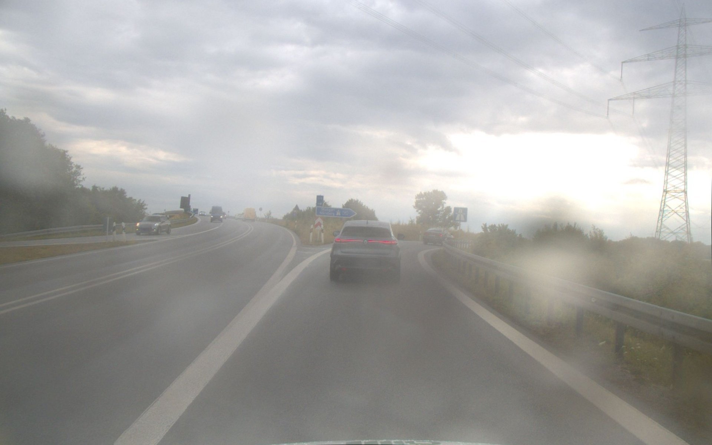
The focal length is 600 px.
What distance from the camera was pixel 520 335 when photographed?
830 cm

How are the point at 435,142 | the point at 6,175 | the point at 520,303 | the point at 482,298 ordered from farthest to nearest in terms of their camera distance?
1. the point at 6,175
2. the point at 435,142
3. the point at 482,298
4. the point at 520,303

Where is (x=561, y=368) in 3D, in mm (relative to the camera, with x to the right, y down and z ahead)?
(2138, 1529, 6420)

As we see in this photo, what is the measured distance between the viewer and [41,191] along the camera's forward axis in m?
53.2

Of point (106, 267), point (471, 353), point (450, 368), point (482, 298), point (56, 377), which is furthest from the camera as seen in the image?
point (106, 267)

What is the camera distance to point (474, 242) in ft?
126

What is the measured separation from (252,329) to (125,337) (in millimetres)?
1619

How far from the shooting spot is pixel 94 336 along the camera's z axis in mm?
7563

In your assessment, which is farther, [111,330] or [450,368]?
[111,330]

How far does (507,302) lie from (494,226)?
26.6m

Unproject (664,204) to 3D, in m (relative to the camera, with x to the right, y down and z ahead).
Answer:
(3.27, -0.15, 6.47)

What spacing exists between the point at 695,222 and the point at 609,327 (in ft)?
11.9

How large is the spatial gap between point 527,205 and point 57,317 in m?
30.4

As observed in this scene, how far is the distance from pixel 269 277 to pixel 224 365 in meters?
9.07

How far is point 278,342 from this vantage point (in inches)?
289

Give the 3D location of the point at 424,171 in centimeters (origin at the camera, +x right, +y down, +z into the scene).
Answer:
(383, -276, 3653)

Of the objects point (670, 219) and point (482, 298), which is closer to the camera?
point (670, 219)

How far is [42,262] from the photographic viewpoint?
19.0 meters

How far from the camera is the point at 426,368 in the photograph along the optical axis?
6.24m

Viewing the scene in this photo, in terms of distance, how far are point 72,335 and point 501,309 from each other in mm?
7202

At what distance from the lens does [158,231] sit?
45214mm

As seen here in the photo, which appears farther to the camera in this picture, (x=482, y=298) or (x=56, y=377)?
(x=482, y=298)

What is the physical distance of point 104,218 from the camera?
30.0m
